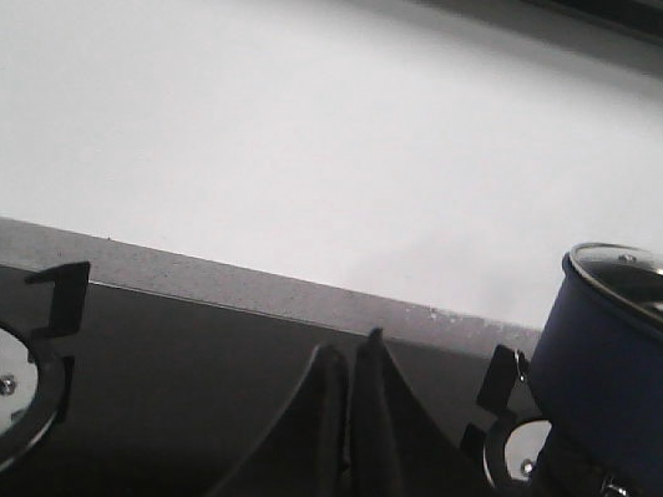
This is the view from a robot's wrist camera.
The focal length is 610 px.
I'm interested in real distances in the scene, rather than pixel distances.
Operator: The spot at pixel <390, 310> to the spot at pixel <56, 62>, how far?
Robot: approximately 0.37 metres
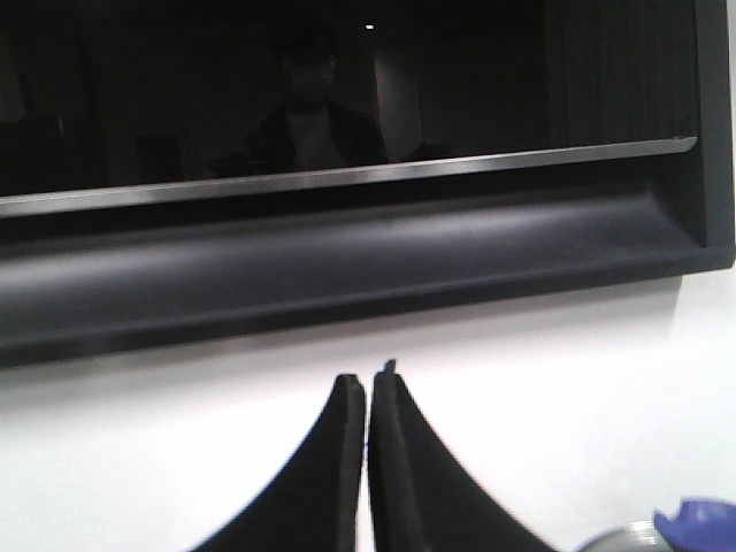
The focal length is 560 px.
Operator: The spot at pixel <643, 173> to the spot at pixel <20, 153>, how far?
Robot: approximately 0.56 metres
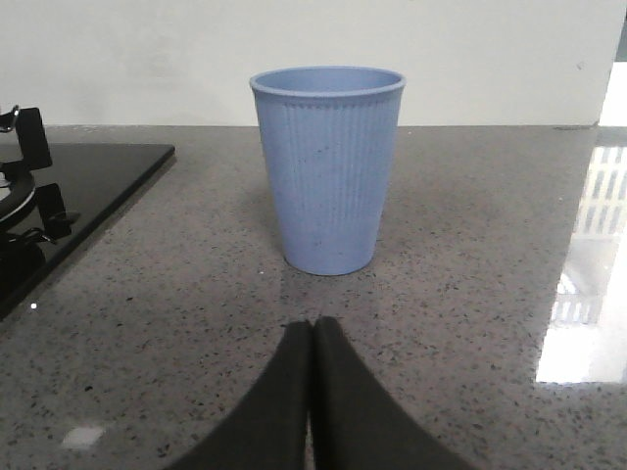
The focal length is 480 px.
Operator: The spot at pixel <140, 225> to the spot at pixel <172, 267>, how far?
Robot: approximately 0.07 metres
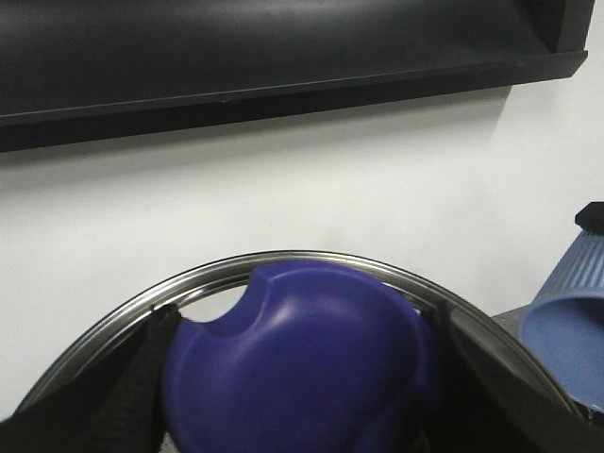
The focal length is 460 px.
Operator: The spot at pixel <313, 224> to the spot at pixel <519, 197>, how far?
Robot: approximately 0.26 metres
